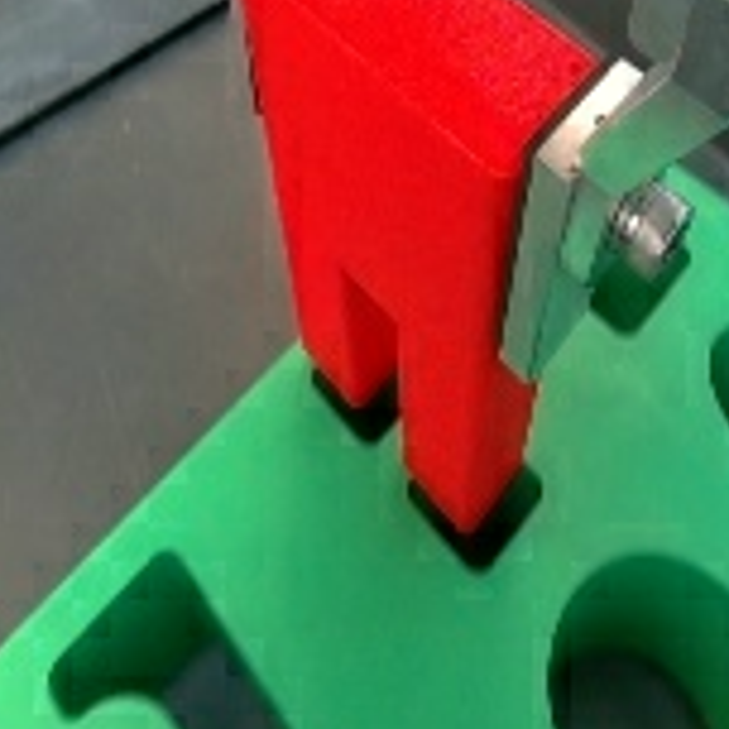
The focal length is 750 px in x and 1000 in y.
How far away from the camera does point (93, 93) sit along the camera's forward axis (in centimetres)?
35.5

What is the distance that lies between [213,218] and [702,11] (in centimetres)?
24.8

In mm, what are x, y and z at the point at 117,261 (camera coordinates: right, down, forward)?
(-101, -32, 306)

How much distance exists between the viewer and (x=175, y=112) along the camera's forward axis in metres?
0.343

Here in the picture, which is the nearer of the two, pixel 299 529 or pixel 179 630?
pixel 299 529

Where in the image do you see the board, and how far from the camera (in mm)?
(342,678), 176 mm

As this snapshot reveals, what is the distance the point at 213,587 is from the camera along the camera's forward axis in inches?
7.43

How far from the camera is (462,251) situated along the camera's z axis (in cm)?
12.5

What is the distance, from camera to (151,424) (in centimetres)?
27.0

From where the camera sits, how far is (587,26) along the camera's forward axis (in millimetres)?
348

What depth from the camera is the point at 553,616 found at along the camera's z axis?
178 millimetres

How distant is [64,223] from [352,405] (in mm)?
176

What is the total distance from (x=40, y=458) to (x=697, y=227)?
22.9 cm

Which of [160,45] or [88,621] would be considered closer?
[88,621]

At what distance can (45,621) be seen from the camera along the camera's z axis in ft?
0.618

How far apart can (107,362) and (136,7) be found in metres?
0.151

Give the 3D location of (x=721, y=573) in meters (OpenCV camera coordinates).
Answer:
(0.085, 0.037, 0.179)

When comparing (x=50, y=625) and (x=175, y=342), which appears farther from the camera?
(x=175, y=342)
